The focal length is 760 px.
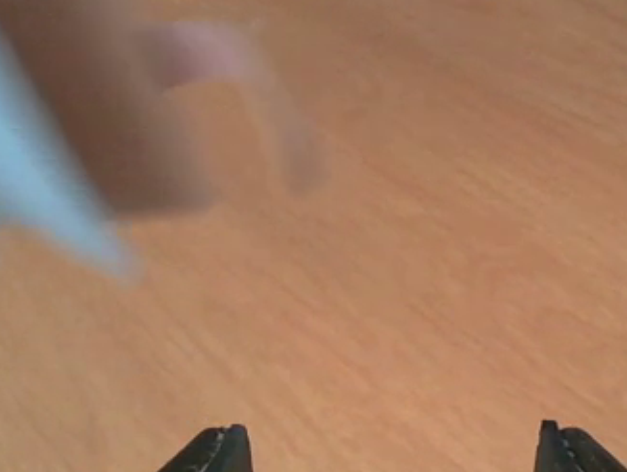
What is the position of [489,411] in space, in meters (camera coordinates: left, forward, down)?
(-0.084, 0.356, 0.083)

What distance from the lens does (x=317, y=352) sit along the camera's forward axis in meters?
0.403

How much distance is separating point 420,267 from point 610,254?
3.81 inches

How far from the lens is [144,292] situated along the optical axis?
0.462m

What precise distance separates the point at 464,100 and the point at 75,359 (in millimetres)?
274

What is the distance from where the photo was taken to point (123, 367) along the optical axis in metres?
0.448

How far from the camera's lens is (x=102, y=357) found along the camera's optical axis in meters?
0.457

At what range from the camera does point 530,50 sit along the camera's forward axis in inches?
16.39

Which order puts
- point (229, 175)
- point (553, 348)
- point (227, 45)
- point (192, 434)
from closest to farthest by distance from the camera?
point (553, 348)
point (192, 434)
point (229, 175)
point (227, 45)

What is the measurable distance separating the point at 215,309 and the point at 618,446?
0.226 metres

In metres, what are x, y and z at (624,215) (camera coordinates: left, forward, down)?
(-0.154, 0.362, -0.010)

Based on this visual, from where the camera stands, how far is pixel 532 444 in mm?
343

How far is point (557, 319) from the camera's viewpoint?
1.174 feet

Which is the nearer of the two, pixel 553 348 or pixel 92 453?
pixel 553 348

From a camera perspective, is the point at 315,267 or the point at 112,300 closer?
the point at 315,267

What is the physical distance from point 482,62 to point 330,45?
10.2cm

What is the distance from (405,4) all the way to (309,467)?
27.8 centimetres

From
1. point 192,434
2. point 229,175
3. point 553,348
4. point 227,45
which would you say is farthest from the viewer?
point 227,45

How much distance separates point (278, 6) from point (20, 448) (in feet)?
1.034

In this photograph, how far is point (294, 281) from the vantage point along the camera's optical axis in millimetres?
424

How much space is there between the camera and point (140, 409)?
43.3 centimetres

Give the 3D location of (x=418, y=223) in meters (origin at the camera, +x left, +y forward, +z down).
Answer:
(-0.057, 0.406, -0.007)

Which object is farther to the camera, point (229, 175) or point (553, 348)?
point (229, 175)
